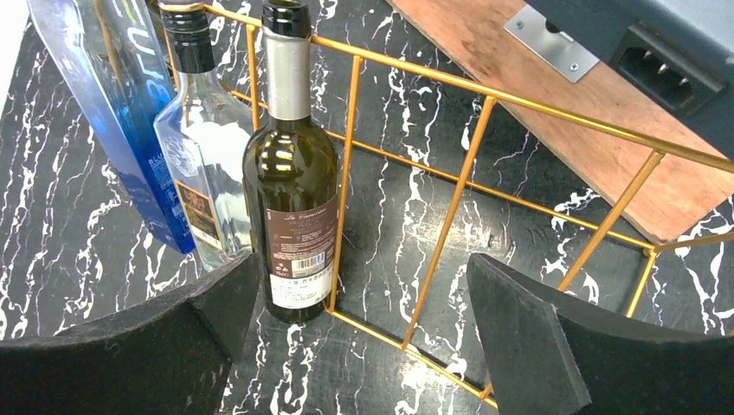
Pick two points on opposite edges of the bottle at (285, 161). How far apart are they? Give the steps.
Physical size ≈ 6.9 cm
Opposite edges: (242, 161), (338, 161)
Apparent size = 338 - 242 = 96 px
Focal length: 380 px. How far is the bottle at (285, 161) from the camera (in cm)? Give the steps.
Distance from the camera = focal length · physical size / apparent size = 380 · 6.9 / 96 = 27.3 cm
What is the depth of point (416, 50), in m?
0.45
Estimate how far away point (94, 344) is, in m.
0.06
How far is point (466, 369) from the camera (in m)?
0.37
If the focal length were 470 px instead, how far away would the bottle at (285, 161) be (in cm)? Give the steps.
Distance from the camera = focal length · physical size / apparent size = 470 · 6.9 / 96 = 33.8 cm
